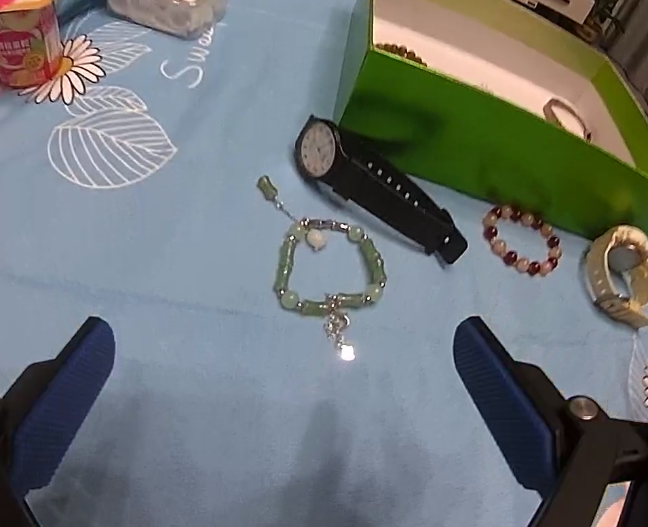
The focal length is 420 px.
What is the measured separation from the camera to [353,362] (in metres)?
0.18

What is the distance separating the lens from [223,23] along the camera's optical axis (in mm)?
281

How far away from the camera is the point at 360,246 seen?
21.5 centimetres

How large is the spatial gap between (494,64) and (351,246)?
29.6 centimetres

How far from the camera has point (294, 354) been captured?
17.7 cm

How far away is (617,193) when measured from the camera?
9.16 inches

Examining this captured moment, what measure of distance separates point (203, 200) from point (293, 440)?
122 millimetres

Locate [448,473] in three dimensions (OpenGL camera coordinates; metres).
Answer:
(0.058, -0.097, -0.169)

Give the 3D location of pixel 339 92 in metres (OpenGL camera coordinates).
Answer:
(0.012, 0.113, -0.259)

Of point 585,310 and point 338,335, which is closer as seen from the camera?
point 338,335

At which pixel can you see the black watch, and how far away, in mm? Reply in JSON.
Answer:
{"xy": [374, 185], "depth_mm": 208}

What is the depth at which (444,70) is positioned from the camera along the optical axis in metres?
0.33

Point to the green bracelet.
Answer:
(329,271)

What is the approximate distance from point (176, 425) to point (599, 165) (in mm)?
269

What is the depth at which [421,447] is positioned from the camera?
172 millimetres

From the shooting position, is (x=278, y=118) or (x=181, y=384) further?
(x=278, y=118)

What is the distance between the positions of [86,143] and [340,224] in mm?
146

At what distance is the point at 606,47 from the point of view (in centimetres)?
208.8

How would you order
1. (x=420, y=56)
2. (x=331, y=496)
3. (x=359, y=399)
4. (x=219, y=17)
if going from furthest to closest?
(x=420, y=56)
(x=219, y=17)
(x=359, y=399)
(x=331, y=496)
